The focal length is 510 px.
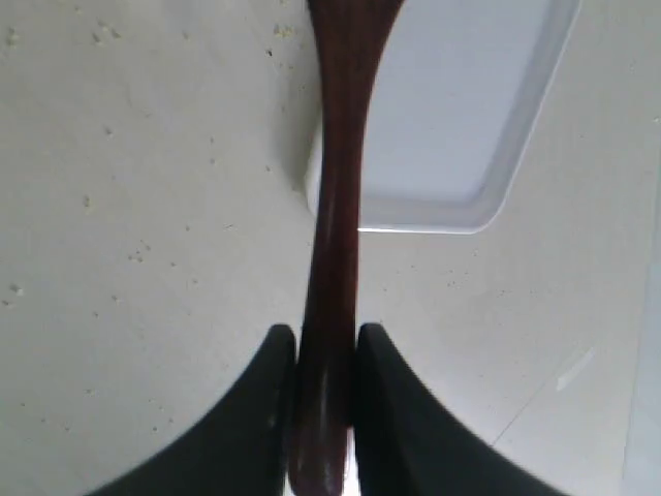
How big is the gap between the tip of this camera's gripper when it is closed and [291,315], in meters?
0.198

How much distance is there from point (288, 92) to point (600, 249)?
467mm

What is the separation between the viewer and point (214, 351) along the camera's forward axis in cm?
28.9

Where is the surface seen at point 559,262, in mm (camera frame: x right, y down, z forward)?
(236, 37, 523)

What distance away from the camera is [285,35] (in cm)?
24.3

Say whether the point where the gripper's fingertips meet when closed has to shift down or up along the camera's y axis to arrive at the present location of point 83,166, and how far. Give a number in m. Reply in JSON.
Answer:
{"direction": "up", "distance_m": 0.056}

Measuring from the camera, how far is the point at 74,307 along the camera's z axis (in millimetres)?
230

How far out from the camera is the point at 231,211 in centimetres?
26.1

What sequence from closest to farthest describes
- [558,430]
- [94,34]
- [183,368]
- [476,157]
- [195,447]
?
[195,447] → [94,34] → [183,368] → [476,157] → [558,430]

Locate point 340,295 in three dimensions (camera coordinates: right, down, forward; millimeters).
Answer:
(2, 14, 105)

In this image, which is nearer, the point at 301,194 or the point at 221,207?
the point at 221,207

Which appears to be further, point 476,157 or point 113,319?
point 476,157

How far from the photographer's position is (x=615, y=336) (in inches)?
28.62

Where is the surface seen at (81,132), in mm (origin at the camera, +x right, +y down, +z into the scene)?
(-99, -38, 205)

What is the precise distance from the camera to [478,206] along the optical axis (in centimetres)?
39.0

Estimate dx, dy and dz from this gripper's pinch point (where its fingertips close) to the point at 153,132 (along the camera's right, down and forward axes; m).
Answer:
(-0.075, -0.073, 0.102)

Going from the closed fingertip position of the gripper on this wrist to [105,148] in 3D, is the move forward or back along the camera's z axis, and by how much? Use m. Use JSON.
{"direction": "forward", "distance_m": 0.093}

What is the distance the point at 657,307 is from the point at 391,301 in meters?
0.576

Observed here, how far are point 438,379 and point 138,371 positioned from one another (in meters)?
0.286

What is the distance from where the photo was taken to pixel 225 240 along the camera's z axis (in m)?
0.266

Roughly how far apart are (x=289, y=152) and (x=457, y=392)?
0.333 meters

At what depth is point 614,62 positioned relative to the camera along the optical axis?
43.9cm

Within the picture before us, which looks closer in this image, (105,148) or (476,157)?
(105,148)

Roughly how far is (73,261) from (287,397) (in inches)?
6.62

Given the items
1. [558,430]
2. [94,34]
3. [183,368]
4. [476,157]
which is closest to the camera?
[94,34]

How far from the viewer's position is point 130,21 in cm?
20.1
